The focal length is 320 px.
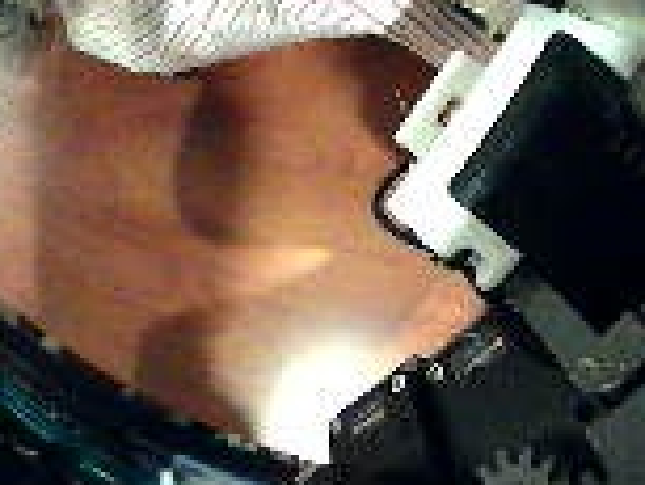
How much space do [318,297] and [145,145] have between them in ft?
0.522

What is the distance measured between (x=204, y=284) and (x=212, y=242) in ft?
0.099

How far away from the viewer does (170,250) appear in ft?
0.681

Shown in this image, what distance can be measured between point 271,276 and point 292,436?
0.124m

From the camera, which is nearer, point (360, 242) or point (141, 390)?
point (360, 242)

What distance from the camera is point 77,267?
0.218 m

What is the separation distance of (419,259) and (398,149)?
2.68 inches

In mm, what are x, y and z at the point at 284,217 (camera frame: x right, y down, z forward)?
(-24, -15, 197)

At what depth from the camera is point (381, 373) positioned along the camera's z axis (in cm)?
20.7

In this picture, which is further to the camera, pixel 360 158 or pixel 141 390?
pixel 141 390

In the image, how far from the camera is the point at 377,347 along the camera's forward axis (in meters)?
0.204

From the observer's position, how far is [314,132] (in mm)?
187

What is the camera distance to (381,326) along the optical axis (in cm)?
20.2

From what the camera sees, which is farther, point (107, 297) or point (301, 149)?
point (107, 297)

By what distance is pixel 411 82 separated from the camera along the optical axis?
177 mm

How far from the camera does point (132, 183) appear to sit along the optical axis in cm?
20.3

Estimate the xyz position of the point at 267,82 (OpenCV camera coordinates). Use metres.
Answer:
(-0.035, -0.102, 0.185)

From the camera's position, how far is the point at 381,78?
0.178 metres

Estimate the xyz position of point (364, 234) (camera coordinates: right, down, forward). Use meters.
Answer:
(0.026, -0.005, 0.194)

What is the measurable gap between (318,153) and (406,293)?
0.102 metres

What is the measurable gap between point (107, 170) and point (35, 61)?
0.514 ft
